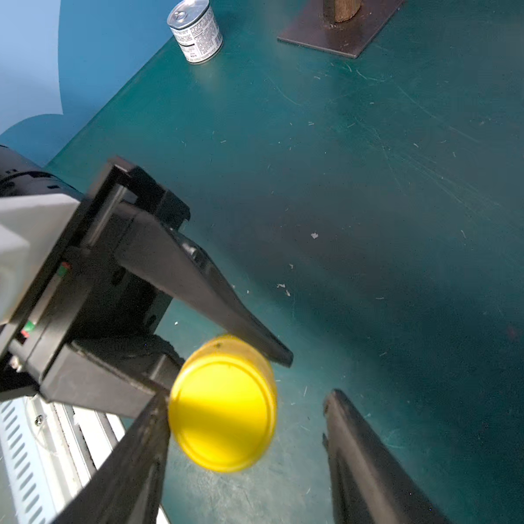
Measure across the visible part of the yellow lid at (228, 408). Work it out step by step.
Real size ≈ 3.2 cm
Endpoints: (176, 378), (273, 434)
Size in pixels = √((273 - 176)² + (434 - 378)²) = 112 px
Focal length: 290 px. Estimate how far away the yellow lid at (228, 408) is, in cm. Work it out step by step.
Distance = focal length × real size / size in pixels = 290 × 3.2 / 112 = 8.3 cm
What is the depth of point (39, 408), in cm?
33.3
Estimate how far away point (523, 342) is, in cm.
21.7
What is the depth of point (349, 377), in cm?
24.4
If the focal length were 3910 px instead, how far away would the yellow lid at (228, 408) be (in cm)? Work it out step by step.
Distance = focal length × real size / size in pixels = 3910 × 3.2 / 112 = 111.7 cm
